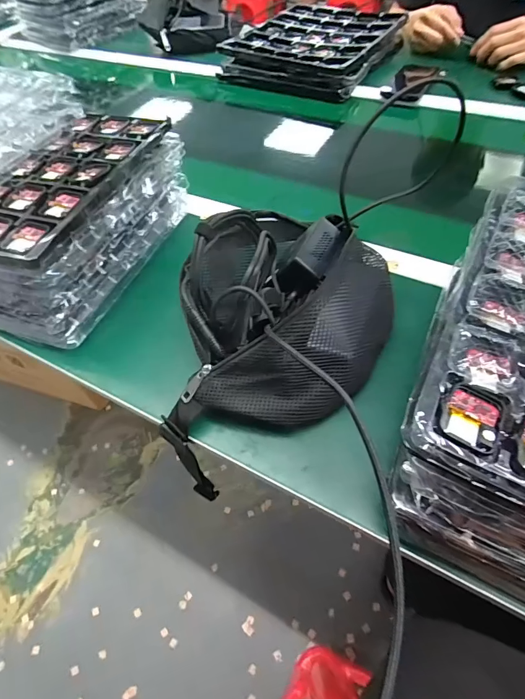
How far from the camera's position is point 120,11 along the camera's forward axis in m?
1.07

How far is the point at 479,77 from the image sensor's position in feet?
2.60

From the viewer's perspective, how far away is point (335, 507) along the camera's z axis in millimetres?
345

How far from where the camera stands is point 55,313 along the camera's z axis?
42.7 centimetres

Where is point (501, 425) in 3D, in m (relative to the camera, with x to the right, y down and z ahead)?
(0.157, 0.050, 0.253)

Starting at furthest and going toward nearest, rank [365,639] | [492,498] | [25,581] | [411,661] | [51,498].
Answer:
1. [51,498]
2. [25,581]
3. [365,639]
4. [411,661]
5. [492,498]

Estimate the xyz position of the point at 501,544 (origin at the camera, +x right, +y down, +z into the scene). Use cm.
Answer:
(16.3, 13.3, 26.3)

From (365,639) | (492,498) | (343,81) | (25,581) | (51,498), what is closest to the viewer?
(492,498)

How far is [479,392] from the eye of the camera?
263 millimetres

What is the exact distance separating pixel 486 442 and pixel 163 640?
0.96 m

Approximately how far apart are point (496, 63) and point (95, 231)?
86.5cm

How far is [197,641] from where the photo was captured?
0.88 metres

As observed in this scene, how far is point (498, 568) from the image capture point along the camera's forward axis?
282 mm

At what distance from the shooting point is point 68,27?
39.53 inches

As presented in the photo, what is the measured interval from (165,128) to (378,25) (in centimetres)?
67.0

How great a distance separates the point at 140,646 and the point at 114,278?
0.87 meters

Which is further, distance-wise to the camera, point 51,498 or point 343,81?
point 51,498

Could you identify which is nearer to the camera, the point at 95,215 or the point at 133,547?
the point at 95,215

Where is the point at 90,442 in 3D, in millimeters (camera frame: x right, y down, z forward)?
(-523, 283, 1168)

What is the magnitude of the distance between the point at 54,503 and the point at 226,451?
94.3cm

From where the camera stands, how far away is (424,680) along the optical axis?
0.36m

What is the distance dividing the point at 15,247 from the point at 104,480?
880 mm

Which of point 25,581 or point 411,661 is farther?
point 25,581
